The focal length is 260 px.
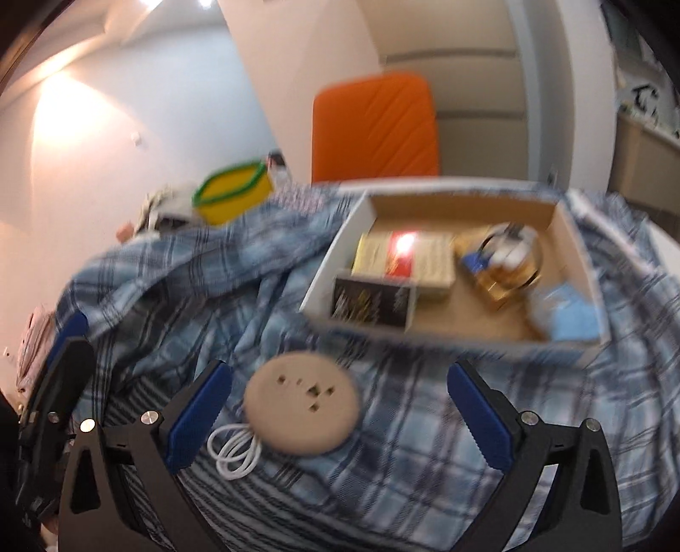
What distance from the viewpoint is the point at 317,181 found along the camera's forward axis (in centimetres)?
71.3

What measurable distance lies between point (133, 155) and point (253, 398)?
263.2cm

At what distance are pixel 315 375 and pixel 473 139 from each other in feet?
3.272

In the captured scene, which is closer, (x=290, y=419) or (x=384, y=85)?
(x=290, y=419)

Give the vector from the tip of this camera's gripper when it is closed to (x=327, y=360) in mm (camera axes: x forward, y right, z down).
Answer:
(64, -11, 19)

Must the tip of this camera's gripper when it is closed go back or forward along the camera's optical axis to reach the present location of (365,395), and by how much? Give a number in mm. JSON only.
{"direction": "forward", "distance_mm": 50}

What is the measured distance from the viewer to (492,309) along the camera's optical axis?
0.197 metres

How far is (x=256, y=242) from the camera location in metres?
0.309

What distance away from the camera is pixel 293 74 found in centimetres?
116.7

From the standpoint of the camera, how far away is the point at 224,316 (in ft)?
0.868

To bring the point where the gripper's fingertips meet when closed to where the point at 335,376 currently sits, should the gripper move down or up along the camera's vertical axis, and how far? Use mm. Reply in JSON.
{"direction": "down", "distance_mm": 29}

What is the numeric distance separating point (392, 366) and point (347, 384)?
1.57 inches

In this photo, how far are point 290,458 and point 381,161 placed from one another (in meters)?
0.608

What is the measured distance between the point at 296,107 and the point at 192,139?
152.4 centimetres

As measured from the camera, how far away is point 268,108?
1390 millimetres

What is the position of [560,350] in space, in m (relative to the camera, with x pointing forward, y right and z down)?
(0.123, 0.146, 0.043)

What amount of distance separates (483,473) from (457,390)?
0.092 meters

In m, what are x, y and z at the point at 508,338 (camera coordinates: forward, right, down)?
(0.178, 0.137, 0.042)

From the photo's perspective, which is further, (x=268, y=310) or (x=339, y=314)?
(x=268, y=310)

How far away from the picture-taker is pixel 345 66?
1063 mm

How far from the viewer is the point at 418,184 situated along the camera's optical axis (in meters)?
0.385

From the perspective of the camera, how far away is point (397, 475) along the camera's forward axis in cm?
13.4

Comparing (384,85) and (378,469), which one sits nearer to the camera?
(378,469)

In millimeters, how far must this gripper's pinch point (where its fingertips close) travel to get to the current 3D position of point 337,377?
61

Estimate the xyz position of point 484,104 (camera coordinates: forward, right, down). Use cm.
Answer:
(64.9, 51.0, -64.6)

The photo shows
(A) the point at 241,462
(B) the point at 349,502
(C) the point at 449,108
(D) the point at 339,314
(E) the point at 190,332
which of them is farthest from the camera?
(C) the point at 449,108

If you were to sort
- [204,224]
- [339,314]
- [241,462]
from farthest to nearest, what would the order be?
1. [204,224]
2. [339,314]
3. [241,462]
